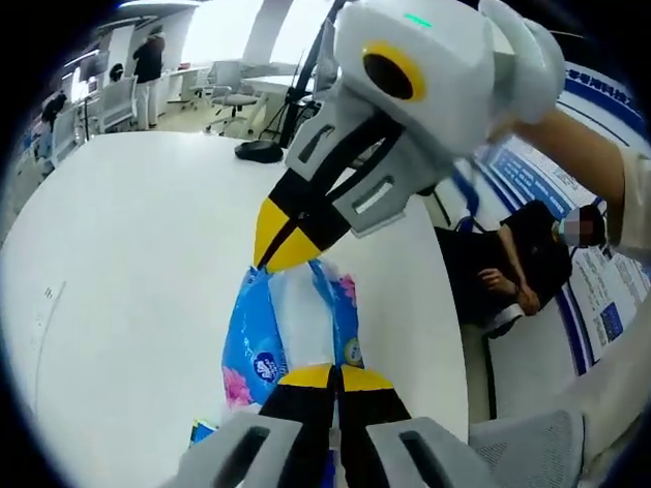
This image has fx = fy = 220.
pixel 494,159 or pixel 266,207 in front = Pixel 266,207.
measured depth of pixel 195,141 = 40.9 cm.
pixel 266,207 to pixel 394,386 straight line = 21.0 cm.
